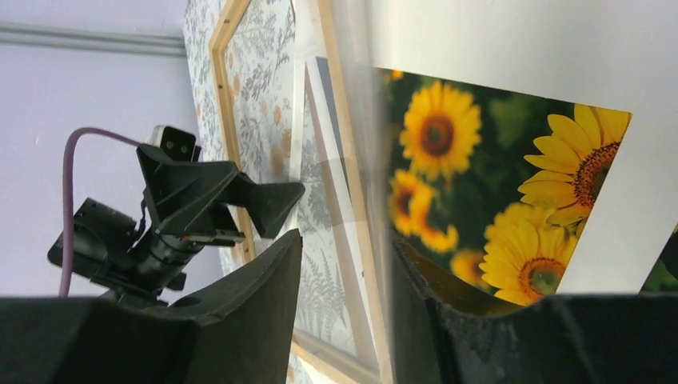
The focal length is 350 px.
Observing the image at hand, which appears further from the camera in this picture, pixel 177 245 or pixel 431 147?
pixel 177 245

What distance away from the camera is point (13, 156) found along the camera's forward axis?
609mm

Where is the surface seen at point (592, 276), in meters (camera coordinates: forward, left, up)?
(0.143, -0.105, -0.034)

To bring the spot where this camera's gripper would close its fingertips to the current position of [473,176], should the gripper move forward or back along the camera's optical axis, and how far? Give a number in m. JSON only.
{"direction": "forward", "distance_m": 0.036}

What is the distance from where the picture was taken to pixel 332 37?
254mm

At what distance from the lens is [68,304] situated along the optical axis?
0.111 feet

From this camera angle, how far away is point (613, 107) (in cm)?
13.0

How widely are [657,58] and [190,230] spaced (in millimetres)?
320

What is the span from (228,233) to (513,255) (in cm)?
27.4

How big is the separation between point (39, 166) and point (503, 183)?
78.2cm

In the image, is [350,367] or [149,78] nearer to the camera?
[350,367]

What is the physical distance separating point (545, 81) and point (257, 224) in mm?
305

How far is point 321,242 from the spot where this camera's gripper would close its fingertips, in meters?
0.196

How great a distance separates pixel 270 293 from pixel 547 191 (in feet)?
0.436

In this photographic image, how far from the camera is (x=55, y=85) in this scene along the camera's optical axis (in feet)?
2.136

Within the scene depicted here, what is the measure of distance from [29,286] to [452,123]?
0.761 metres

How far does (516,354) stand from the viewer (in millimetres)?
32

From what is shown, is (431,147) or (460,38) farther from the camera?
(431,147)

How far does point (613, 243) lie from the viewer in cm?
13.5

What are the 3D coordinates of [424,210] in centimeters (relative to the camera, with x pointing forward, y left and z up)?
(21.9, -5.2, -0.9)

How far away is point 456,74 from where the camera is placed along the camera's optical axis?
18.5 centimetres

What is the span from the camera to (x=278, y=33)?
0.358 metres

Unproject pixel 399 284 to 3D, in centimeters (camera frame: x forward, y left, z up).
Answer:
(8.8, -1.4, -2.2)

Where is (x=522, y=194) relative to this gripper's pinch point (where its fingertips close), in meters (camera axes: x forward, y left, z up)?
(0.015, -0.087, 0.019)

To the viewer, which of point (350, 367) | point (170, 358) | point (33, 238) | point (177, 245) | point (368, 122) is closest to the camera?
point (170, 358)

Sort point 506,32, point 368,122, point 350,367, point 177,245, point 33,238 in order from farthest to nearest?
point 33,238 > point 177,245 > point 350,367 > point 368,122 > point 506,32

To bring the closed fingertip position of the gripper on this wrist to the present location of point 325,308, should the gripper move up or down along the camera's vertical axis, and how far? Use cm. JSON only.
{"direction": "down", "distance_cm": 9.6}
